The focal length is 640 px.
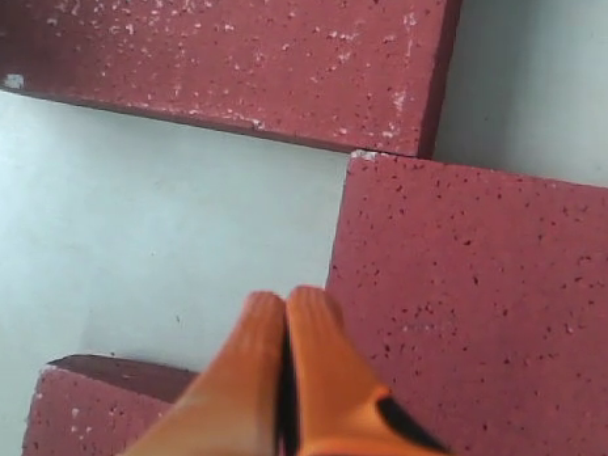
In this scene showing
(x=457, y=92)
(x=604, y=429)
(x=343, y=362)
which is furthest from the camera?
(x=457, y=92)

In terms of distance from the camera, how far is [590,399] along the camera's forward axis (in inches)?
9.23

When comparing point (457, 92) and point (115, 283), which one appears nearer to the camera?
point (457, 92)

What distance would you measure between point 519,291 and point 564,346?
0.076ft

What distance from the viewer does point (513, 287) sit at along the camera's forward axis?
24.1 cm

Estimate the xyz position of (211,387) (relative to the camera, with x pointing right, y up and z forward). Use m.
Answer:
(-0.012, -0.020, 0.085)

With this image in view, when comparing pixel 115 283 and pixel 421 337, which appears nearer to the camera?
pixel 421 337

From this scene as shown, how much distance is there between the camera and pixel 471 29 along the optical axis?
0.956 feet

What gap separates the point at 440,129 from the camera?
0.29m

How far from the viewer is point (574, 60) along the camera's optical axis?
27.9 cm

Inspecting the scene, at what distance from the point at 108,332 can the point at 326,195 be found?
139 mm

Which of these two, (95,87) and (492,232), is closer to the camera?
(492,232)

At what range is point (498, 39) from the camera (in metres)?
0.29

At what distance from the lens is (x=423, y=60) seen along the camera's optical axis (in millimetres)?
251

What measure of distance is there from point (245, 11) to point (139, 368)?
179mm

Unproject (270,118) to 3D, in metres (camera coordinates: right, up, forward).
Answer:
(-0.014, 0.046, 0.269)

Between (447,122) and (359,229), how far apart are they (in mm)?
75

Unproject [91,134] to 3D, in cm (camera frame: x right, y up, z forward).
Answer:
(-11.7, 5.1, 35.1)

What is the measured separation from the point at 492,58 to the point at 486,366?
135mm

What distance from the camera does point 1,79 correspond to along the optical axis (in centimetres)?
30.9

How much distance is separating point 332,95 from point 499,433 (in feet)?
0.46

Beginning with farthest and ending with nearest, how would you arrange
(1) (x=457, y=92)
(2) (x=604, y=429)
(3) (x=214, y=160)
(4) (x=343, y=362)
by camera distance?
1. (3) (x=214, y=160)
2. (1) (x=457, y=92)
3. (2) (x=604, y=429)
4. (4) (x=343, y=362)

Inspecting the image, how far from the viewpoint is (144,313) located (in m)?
0.34
